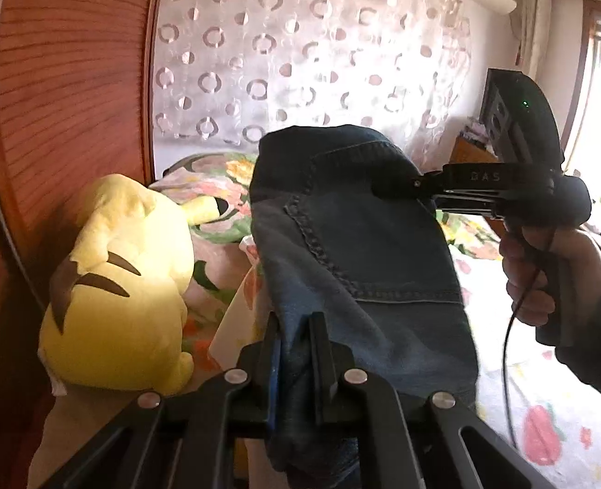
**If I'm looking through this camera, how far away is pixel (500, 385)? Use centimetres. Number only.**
21.8

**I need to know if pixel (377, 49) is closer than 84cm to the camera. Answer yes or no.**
no

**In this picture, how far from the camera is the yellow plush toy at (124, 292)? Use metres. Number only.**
0.317

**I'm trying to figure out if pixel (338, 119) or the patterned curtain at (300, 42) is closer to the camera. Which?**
patterned curtain at (300, 42)

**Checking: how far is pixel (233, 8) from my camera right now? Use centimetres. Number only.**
128.0

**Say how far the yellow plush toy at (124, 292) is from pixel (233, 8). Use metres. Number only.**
1.818

